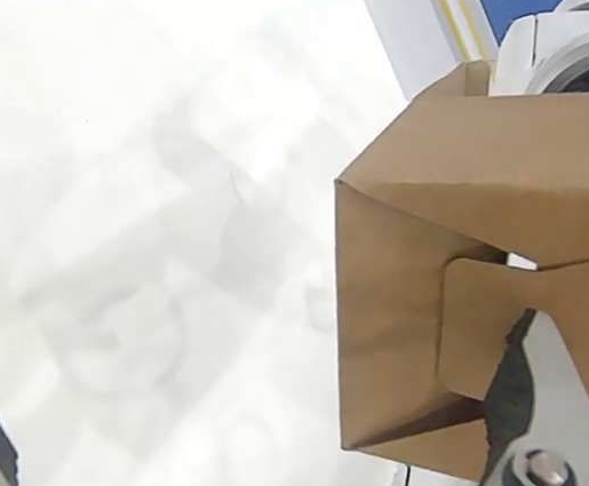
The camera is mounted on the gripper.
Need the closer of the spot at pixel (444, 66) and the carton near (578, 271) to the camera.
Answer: carton near (578, 271)
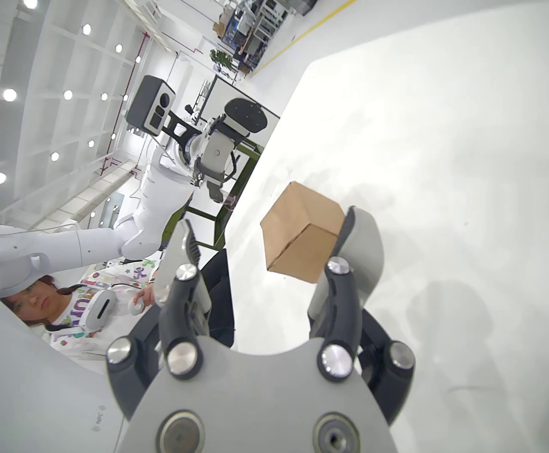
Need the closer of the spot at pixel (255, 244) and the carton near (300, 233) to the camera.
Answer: carton near (300, 233)
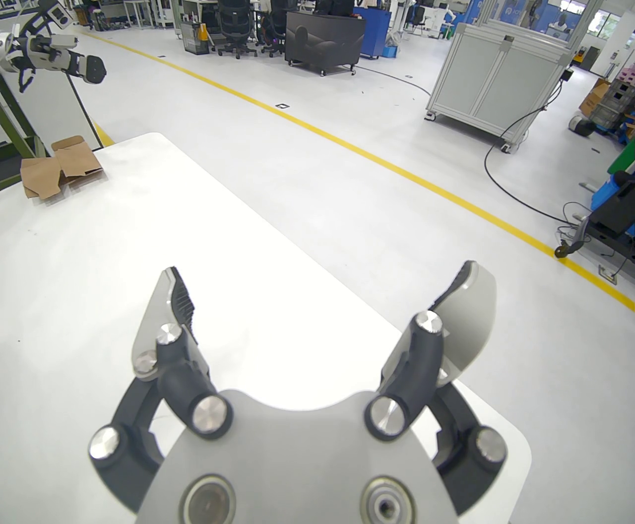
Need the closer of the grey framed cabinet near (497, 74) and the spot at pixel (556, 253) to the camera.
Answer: spot at pixel (556, 253)
